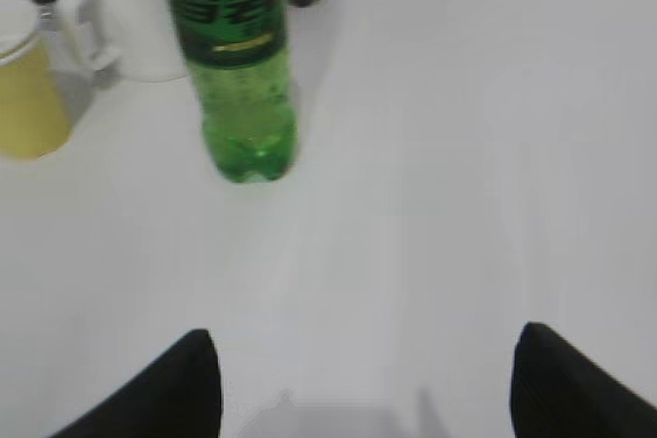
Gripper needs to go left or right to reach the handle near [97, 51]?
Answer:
Left.
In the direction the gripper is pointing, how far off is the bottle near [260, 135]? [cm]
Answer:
23.9 centimetres.
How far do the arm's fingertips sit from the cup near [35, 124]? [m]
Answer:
0.335 metres.
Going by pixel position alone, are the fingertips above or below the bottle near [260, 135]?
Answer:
Below.
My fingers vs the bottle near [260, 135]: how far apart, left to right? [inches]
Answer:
2.4 inches left.
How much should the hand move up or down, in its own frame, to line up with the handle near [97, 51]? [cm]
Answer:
3.5 centimetres up.
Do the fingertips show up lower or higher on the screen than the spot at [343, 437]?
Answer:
Higher.
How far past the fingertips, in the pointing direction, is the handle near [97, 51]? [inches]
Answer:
12.3 inches.
